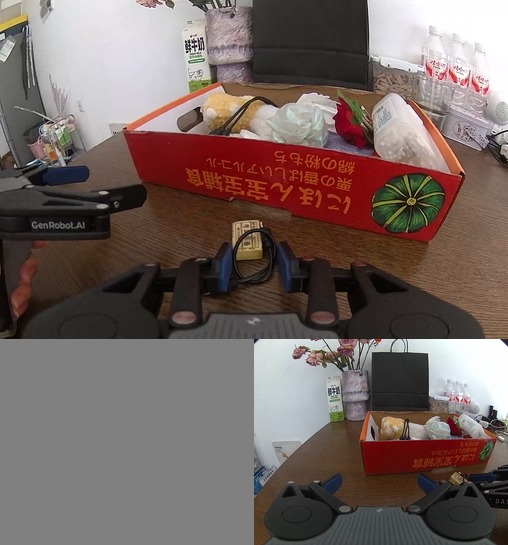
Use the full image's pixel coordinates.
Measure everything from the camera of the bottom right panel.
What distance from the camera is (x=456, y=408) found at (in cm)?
47.2

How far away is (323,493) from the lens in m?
0.071

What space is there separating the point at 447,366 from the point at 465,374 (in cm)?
13.3

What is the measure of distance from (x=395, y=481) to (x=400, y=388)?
1.373 ft

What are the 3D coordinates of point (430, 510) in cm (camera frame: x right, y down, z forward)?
(2.8, 3.6, 5.4)

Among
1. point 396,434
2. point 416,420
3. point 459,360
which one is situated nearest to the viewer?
point 396,434

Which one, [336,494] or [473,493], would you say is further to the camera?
[336,494]

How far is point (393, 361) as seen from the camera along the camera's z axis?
1.382 feet

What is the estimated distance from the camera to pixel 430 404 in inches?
19.57

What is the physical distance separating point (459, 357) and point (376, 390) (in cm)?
55.8

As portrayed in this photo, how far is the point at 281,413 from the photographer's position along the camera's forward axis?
25.59 inches

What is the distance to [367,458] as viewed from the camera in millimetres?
196

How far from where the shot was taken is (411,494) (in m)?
0.171

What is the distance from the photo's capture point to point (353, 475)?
0.217m

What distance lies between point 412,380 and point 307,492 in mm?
530

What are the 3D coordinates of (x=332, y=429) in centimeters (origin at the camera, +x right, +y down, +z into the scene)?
(-19.7, -6.3, 45.7)

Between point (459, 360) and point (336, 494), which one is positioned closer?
point (336, 494)
